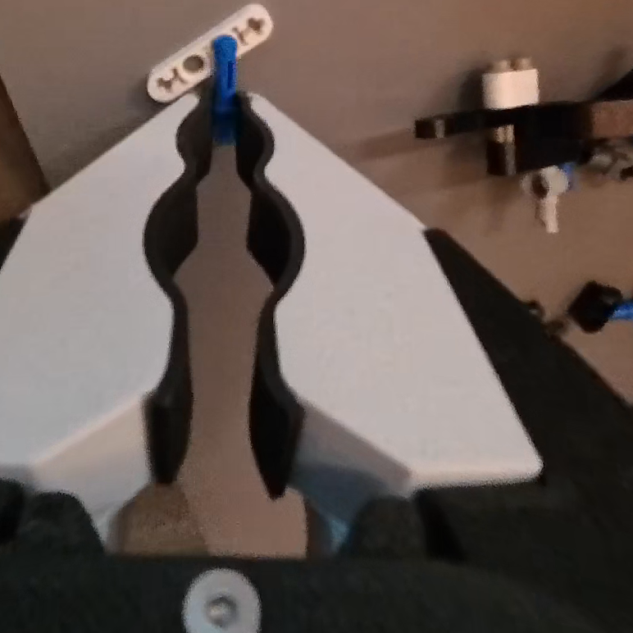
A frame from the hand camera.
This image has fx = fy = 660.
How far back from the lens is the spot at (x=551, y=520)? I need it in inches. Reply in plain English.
From where the picture was taken, the spot at (x=551, y=520) is about 2.7 inches away.

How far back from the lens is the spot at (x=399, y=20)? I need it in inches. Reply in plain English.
From where the picture was taken, the spot at (x=399, y=20) is about 5.6 inches away.

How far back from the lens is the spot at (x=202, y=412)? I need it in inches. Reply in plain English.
From where the picture was taken, the spot at (x=202, y=412) is about 9.0 inches away.

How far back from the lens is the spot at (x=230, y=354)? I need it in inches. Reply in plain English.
From where the picture was taken, the spot at (x=230, y=354) is about 8.3 inches away.

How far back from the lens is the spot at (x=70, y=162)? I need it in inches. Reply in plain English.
From where the picture was taken, the spot at (x=70, y=162) is about 5.9 inches away.

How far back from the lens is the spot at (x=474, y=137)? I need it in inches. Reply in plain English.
From where the picture was taken, the spot at (x=474, y=137) is about 6.7 inches away.

